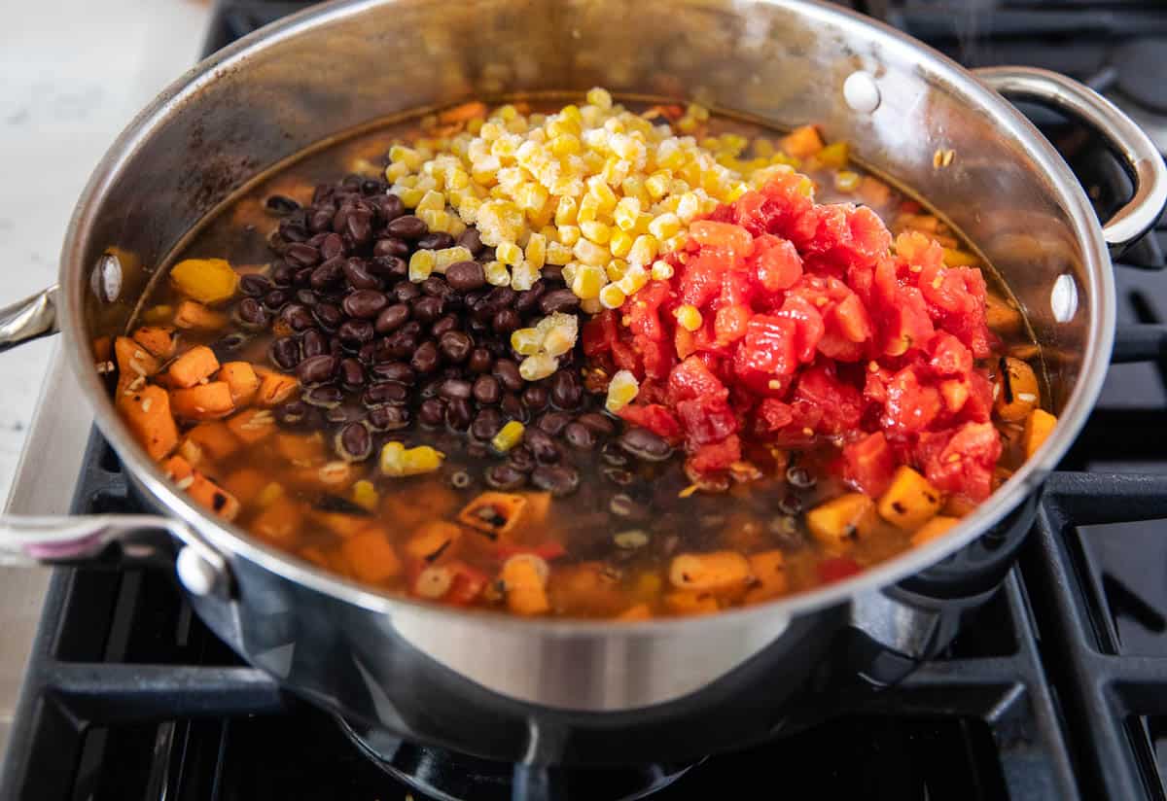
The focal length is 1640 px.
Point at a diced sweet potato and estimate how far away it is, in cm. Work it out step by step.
Pixel: (151, 420)
Edges: (135, 391), (165, 454)
Apparent size = √((165 − 135)² + (454 − 391)²) = 70 px
Actual size ≈ 2.0 cm
Distance = focal length × actual size / apparent size = 1640 × 2.0 / 70 = 46.9 cm
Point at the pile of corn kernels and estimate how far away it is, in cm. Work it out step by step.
Pixel: (574, 193)
Edges: (403, 200), (788, 169)
Apparent size = √((788 − 403)² + (200 − 169)²) = 386 px
Actual size ≈ 12.1 cm
Distance = focal length × actual size / apparent size = 1640 × 12.1 / 386 = 51.4 cm
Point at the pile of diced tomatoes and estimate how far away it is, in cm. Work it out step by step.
Pixel: (811, 344)
Edges: (597, 316), (990, 383)
Apparent size = √((990 − 597)² + (383 − 316)²) = 399 px
Actual size ≈ 11.4 cm
Distance = focal length × actual size / apparent size = 1640 × 11.4 / 399 = 46.9 cm
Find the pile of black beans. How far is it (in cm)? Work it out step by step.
Pixel: (414, 339)
Edges: (270, 245), (663, 455)
Apparent size = √((663 − 270)² + (455 − 245)²) = 446 px
Actual size ≈ 13.2 cm
Distance = focal length × actual size / apparent size = 1640 × 13.2 / 446 = 48.5 cm
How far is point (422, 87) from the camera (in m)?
0.579
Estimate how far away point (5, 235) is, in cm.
59.6
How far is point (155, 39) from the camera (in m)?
0.681
